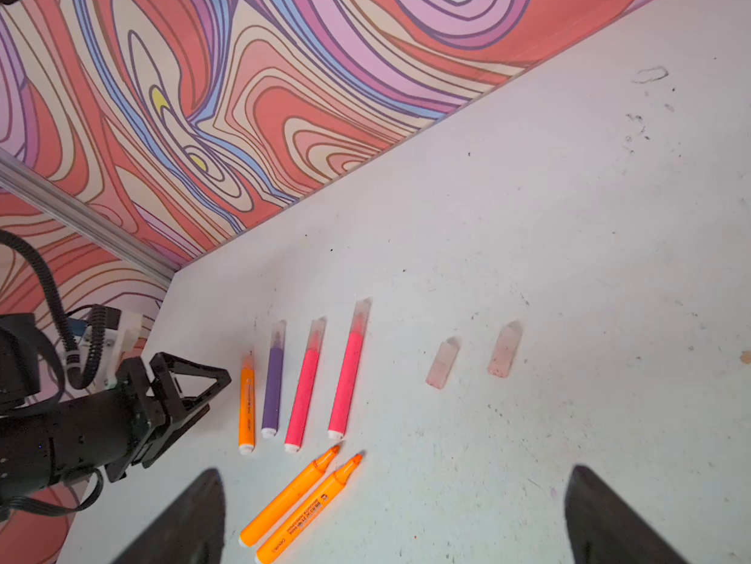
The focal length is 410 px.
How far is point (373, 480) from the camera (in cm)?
34.0
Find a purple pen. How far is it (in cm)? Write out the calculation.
Location: (280, 327)
Endpoints: (269, 437), (278, 322)
Apparent size = √((278 - 269)² + (437 - 322)²) = 115 px
Real size ≈ 13.5 cm
Depth = focal length · real size / apparent size = 410 · 13.5 / 115 = 48.1 cm
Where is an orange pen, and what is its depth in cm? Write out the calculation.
Location: (256, 529)
Endpoints: (241, 544), (339, 446)
Apparent size = √((339 - 241)² + (544 - 446)²) = 139 px
Real size ≈ 12.1 cm
Depth = focal length · real size / apparent size = 410 · 12.1 / 139 = 35.7 cm
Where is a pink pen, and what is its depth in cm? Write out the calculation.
Location: (341, 408)
Endpoints: (335, 439), (363, 299)
Apparent size = √((363 - 335)² + (439 - 299)²) = 143 px
Real size ≈ 13.6 cm
Depth = focal length · real size / apparent size = 410 · 13.6 / 143 = 39.0 cm
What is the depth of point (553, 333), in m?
0.32
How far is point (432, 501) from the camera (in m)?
0.30
